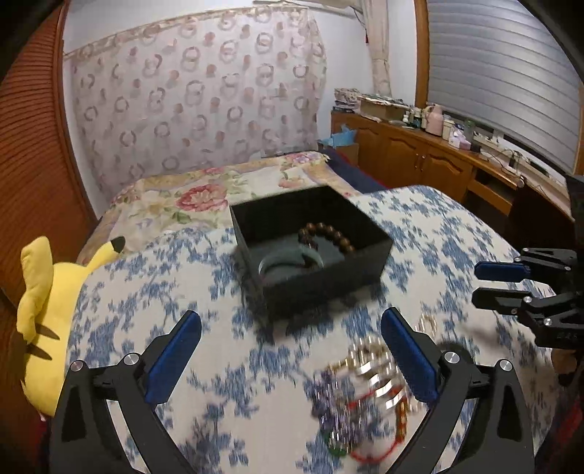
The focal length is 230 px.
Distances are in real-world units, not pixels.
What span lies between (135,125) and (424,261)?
2.109 m

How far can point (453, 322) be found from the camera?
18.1 cm

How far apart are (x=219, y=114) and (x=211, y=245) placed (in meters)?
1.835

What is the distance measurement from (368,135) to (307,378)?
1905mm

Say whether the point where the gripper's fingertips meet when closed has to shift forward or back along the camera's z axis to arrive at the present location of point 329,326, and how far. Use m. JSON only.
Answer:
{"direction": "forward", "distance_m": 0.062}

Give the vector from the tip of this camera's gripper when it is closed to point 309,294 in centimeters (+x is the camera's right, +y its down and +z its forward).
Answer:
(1.5, 0.4, 5.6)

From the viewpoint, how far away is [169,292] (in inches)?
8.68

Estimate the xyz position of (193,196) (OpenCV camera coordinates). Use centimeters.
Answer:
(-48.6, -25.6, 101.3)

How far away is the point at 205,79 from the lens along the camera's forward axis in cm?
137.0

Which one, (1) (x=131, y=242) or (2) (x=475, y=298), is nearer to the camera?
(2) (x=475, y=298)

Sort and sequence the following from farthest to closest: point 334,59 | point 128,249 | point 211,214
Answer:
point 334,59
point 211,214
point 128,249

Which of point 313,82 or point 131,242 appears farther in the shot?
point 313,82

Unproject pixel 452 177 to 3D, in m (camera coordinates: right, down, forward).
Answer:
(0.969, -0.425, 1.049)

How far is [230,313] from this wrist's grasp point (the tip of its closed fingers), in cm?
9.8

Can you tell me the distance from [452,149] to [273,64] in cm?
159.0

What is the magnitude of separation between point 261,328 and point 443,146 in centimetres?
145.5

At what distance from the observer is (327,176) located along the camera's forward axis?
3.720ft

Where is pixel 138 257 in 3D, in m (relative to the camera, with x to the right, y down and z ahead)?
(-0.216, 0.014, 0.263)

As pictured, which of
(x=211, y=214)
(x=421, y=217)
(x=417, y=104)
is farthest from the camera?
(x=417, y=104)

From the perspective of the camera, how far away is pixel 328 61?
1.597 metres

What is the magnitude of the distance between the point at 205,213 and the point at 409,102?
192.8 cm

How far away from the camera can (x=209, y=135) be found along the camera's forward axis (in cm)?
168.9

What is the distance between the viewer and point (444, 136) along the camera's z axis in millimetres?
1179

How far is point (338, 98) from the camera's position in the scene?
1870 mm

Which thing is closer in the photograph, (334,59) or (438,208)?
(438,208)

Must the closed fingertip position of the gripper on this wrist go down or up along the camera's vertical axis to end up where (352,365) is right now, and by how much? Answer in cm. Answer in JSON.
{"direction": "down", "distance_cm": 6.1}

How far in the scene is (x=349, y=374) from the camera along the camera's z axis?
0.512 ft
